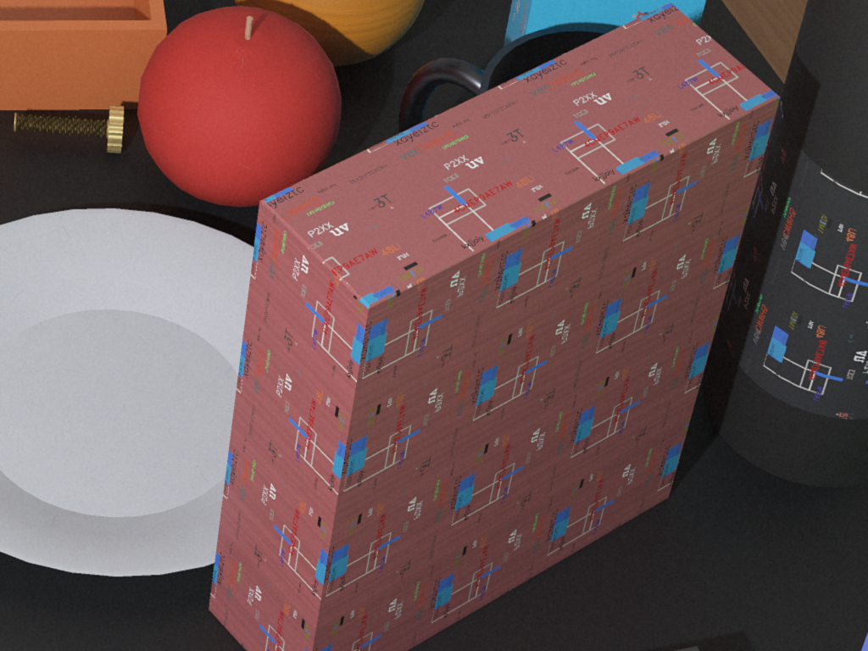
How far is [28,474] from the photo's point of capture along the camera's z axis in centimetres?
122.6

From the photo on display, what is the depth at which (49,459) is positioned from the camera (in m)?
1.23

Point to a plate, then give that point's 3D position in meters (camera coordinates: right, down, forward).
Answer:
[117, 388], at (-0.120, 0.024, 1.260)

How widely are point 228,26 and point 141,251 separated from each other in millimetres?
95

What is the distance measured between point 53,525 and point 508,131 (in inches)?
9.65

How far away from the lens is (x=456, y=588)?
1.19 metres

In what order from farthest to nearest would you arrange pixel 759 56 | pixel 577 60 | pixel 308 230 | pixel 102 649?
1. pixel 759 56
2. pixel 102 649
3. pixel 577 60
4. pixel 308 230

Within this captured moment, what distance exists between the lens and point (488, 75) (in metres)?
1.25

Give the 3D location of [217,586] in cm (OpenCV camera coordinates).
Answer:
(-7.7, 9.3, 118.5)

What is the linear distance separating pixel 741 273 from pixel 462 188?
214 millimetres

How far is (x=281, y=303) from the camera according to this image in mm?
1062

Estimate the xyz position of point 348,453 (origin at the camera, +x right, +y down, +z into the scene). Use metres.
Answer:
(-0.027, 0.041, 1.072)

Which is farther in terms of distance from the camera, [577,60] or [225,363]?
[225,363]

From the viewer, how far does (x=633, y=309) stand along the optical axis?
114.0 cm

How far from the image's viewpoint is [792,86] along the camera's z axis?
1.18 meters

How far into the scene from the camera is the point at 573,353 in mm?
1132

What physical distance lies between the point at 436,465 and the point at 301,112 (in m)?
0.23

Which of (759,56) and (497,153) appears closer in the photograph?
(497,153)
